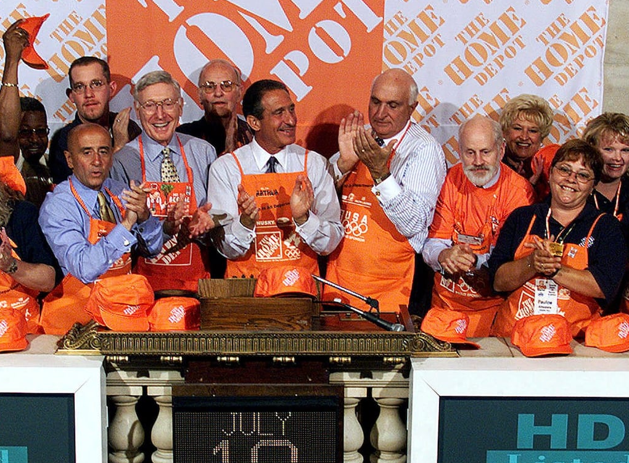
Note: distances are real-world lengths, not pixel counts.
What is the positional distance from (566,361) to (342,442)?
3.18 feet

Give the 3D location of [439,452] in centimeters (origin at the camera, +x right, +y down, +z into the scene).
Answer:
(49, 87, 382)

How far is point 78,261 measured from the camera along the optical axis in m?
4.17

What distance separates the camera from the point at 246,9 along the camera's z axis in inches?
233

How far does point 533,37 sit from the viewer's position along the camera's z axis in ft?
19.6

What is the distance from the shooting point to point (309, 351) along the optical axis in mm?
3842

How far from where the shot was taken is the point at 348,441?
3.94 m

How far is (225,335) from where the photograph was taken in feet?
12.6

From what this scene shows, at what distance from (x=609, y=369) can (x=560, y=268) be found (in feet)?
1.64

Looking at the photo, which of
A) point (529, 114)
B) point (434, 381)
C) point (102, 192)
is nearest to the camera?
point (434, 381)

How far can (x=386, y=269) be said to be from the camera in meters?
4.93

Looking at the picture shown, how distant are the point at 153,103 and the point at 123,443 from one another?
1795mm

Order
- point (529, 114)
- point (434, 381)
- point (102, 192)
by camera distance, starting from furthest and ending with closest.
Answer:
1. point (529, 114)
2. point (102, 192)
3. point (434, 381)

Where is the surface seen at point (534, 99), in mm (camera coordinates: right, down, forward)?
(1194, -718, 5319)

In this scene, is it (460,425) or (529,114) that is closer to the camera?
(460,425)

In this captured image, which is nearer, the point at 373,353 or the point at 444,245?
the point at 373,353

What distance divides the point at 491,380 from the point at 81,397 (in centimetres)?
160

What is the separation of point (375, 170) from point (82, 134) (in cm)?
139

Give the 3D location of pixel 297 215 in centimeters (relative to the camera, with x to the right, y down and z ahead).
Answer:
(-8, -8, 462)

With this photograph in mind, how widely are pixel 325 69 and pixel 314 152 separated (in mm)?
1129

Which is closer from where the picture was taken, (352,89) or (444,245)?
(444,245)

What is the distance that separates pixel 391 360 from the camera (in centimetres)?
386

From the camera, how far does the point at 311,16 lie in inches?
233
